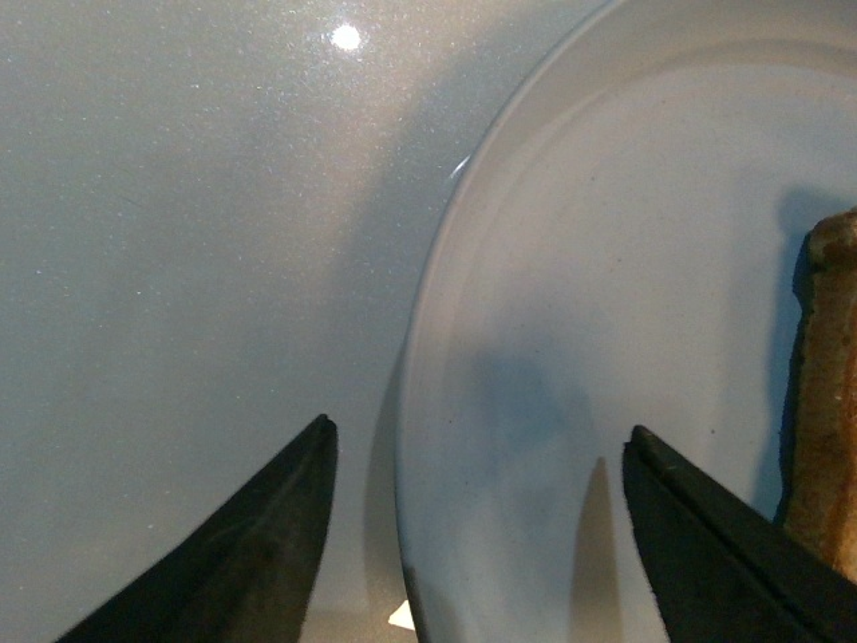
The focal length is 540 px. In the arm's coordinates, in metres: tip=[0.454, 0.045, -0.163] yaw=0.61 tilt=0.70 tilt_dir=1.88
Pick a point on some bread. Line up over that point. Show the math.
Bread: at (822, 503)
Spot straight below the gripper: (470, 440)
Error right in the image: about 0.070 m
Error up in the image: about -0.013 m
Image right, in the arm's axes = (cos(yaw), sin(yaw)) = (cos(0.61), sin(0.61)) = (0.820, 0.573)
Image up, in the arm's axes = (-sin(yaw), cos(yaw)) = (-0.573, 0.820)
Move = error right * image right + error up * image up = 0.070 * (0.820, 0.573) + (-0.013) * (-0.573, 0.820) = (0.065, 0.029) m
New position = tip + move = (0.454, 0.045) + (0.065, 0.029) = (0.519, 0.074) m
Distance to move = sqrt(0.065^2 + 0.029^2) = 0.071 m
Already lined up (within 0.02 m)? 0.071 >= 0.02, so no
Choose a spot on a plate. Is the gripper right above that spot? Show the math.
Plate: at (605, 291)
Spot straight below the gripper: (470, 440)
Error right in the image: about 0.028 m
Error up in the image: about 0.030 m
Image right, in the arm's axes = (cos(yaw), sin(yaw)) = (cos(0.61), sin(0.61)) = (0.820, 0.573)
Image up, in the arm's axes = (-sin(yaw), cos(yaw)) = (-0.573, 0.820)
Move = error right * image right + error up * image up = 0.028 * (0.820, 0.573) + 0.030 * (-0.573, 0.820) = (0.006, 0.041) m
New position = tip + move = (0.454, 0.045) + (0.006, 0.041) = (0.460, 0.086) m
Distance to move = sqrt(0.006^2 + 0.041^2) = 0.041 m
Lined up (within 0.02 m)? 0.041 >= 0.02, so no
